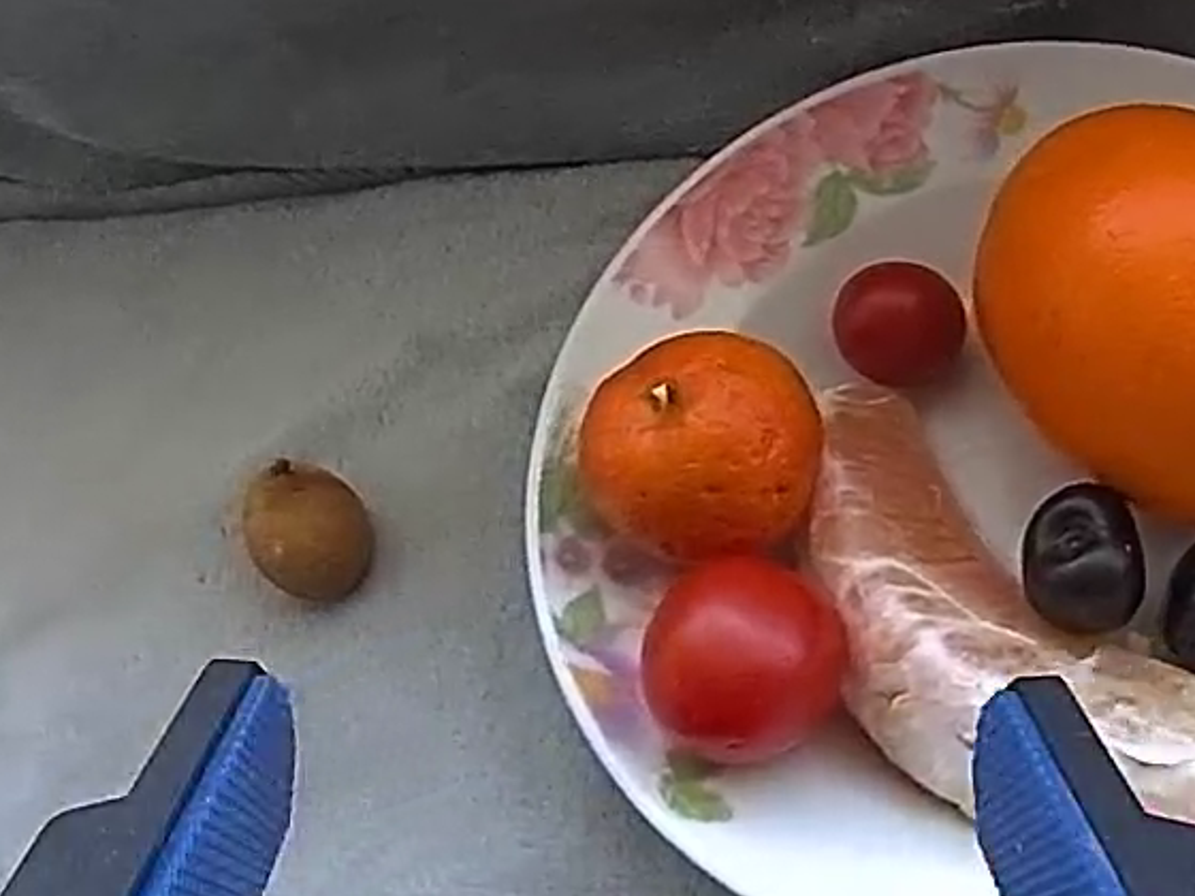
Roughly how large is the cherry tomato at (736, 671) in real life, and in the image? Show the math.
Actual span: about 3.1 cm
Edge pixels: (690, 748), (795, 574)
Span in pixels = sqrt((795 - 690)^2 + (748 - 574)^2) = 203 px
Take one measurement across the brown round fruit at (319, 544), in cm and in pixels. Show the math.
Actual span: about 3.1 cm
Edge pixels: (253, 478), (360, 585)
Span in pixels = sqrt((360 - 253)^2 + (585 - 478)^2) = 151 px
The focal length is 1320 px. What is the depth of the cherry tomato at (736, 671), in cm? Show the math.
Depth = focal length * actual span / span in pixels = 1320 * 3.1 / 203 = 20.2 cm
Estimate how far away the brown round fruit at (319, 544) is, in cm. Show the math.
Depth = focal length * actual span / span in pixels = 1320 * 3.1 / 151 = 27.1 cm
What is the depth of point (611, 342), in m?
0.253
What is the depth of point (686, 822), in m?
0.195
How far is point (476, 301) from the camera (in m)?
0.304
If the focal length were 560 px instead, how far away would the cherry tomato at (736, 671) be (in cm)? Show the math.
Depth = focal length * actual span / span in pixels = 560 * 3.1 / 203 = 8.6 cm
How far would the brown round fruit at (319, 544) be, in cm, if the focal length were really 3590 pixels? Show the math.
Depth = focal length * actual span / span in pixels = 3590 * 3.1 / 151 = 73.7 cm
